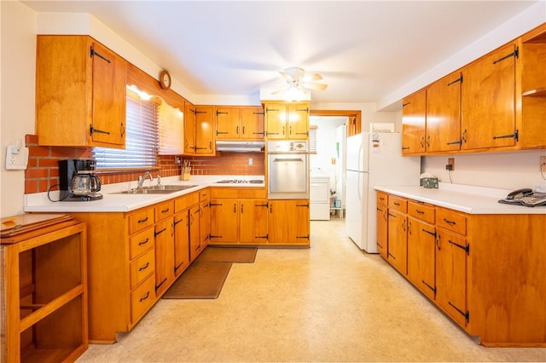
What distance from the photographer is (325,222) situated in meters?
5.40

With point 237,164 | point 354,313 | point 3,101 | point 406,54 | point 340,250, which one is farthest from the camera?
point 237,164

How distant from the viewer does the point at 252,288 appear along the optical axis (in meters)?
2.56

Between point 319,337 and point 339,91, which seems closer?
point 319,337

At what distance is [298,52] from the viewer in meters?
2.47

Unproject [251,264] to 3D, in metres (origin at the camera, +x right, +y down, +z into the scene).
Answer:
(-0.27, 1.04, 3.18)

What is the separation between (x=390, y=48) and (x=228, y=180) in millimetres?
2931

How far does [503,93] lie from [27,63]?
3445mm

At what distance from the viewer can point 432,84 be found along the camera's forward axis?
9.05ft

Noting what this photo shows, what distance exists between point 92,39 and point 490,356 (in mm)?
3538

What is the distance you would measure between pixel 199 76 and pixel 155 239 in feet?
6.92

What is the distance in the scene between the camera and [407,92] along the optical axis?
3.36 metres

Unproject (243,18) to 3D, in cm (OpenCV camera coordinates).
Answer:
(-22, -124, 193)

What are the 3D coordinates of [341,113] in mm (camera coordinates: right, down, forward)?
(1203, -1188, 4445)

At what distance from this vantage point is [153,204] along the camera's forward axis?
2100mm

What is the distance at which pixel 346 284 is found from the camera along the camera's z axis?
2.64 m

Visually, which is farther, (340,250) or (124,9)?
(340,250)

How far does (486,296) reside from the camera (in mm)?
1749

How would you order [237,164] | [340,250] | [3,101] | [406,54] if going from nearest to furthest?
[3,101] → [406,54] → [340,250] → [237,164]

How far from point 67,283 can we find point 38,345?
0.47 m

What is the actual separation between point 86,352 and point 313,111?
4.05 metres

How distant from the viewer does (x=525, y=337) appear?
1.74 meters

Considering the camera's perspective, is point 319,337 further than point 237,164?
No
